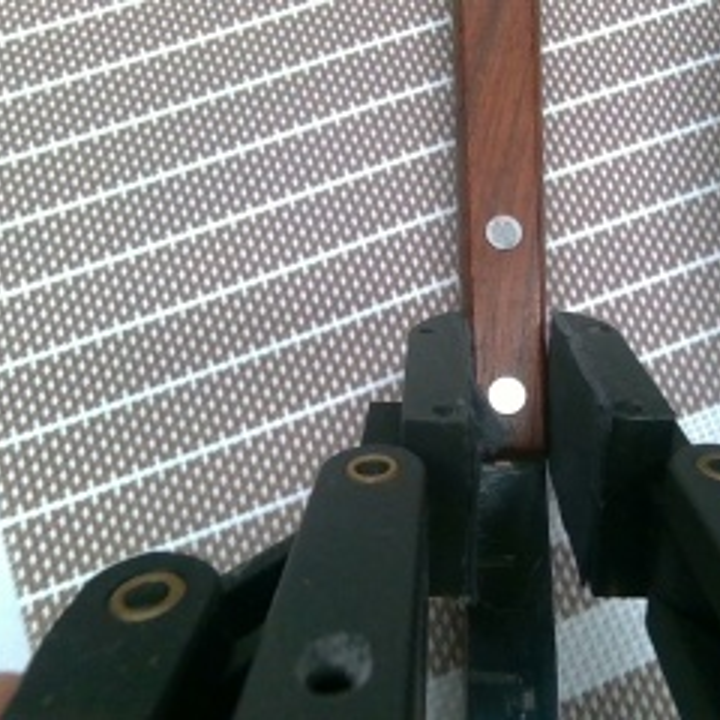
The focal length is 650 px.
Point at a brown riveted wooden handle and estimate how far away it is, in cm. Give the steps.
Location: (496, 274)
Endpoints: (459, 228), (540, 227)
Apparent size = √((540 - 459)² + (228 - 227)²) = 81 px
True size ≈ 1.2 cm
Distance = focal length × true size / apparent size = 650 × 1.2 / 81 = 9.6 cm
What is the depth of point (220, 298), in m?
0.115
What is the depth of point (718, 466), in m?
0.073
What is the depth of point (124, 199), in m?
0.118
